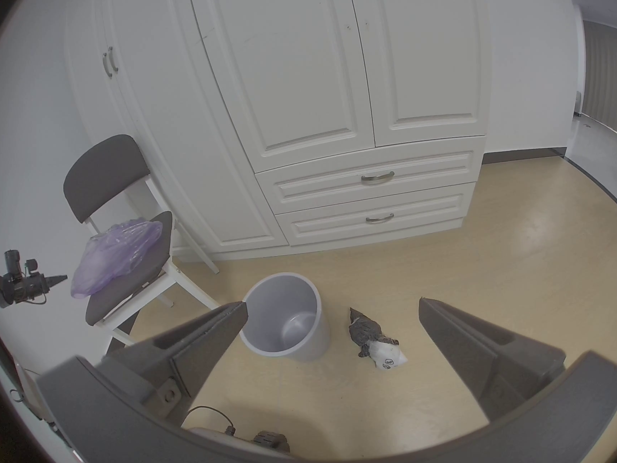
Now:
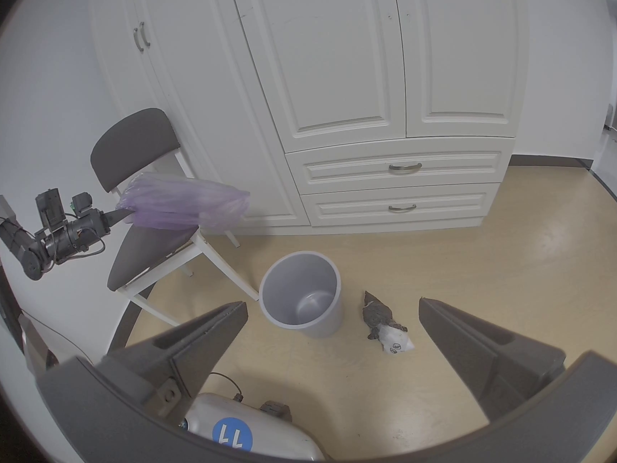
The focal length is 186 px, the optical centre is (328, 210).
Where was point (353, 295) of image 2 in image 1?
[338, 313]
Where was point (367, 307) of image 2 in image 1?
[353, 325]
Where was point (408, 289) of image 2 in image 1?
[395, 300]
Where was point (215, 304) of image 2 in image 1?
hidden
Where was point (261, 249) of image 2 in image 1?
[241, 273]
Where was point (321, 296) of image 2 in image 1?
[305, 317]
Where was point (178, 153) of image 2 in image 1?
[149, 180]
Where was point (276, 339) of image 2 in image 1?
[263, 367]
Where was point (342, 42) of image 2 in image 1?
[303, 56]
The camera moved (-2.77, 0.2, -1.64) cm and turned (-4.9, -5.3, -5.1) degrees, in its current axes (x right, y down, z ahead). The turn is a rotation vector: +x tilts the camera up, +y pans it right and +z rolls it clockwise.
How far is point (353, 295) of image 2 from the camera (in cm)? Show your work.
Match in image 1: (338, 313)
Lens distortion: too large to triangulate
Depth by eye ~ 65.5 cm
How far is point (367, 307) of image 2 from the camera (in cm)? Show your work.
Match in image 1: (353, 325)
Lens distortion: too large to triangulate
Depth by eye ~ 51.7 cm
